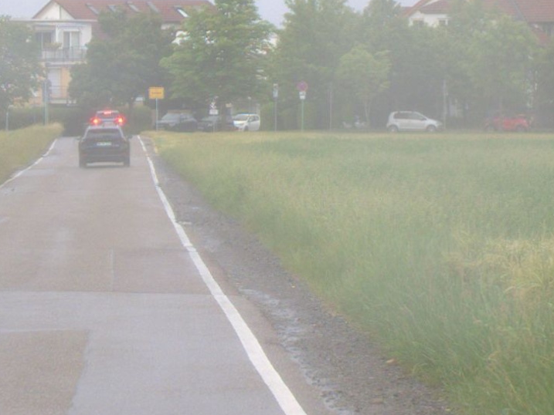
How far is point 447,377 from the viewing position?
15.9 m

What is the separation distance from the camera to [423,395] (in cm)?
1513

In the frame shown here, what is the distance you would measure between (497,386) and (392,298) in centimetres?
682

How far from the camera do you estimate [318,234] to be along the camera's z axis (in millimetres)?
32380

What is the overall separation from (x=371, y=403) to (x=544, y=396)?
188 cm

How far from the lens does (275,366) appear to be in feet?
56.1

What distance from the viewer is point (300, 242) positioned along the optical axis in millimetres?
33162

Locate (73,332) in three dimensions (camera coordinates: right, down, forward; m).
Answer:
(-1.54, 0.94, 19.95)

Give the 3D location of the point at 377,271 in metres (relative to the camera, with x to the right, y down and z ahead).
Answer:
(0.88, 0.56, 23.23)

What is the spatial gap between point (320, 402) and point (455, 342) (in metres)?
1.87

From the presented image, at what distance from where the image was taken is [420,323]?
1801cm

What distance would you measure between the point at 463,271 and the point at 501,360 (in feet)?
11.0

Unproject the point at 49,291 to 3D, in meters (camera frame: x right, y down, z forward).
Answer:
(-2.16, 0.79, 25.05)

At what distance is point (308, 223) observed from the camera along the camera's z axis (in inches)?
1373

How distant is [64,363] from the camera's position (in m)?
17.6

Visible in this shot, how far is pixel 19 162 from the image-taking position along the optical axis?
238ft
